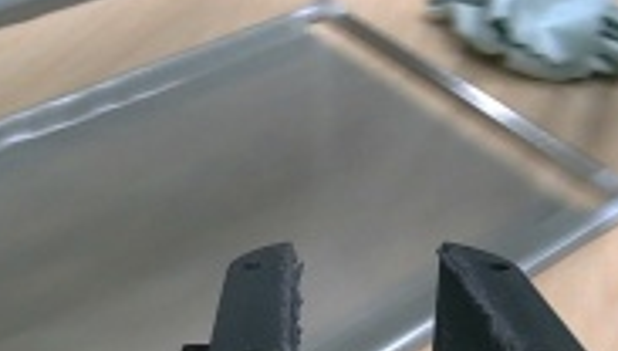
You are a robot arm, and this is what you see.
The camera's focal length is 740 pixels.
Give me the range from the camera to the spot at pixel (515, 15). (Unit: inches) roughly 20 inches
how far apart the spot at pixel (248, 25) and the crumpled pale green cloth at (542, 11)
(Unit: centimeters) roughly 20 centimeters
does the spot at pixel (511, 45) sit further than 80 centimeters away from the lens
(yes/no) no
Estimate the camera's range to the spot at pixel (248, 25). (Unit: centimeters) roughly 53 centimeters
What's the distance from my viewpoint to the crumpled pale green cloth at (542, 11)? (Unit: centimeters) roughly 50 centimeters
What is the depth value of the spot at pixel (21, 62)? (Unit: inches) roughly 20 inches
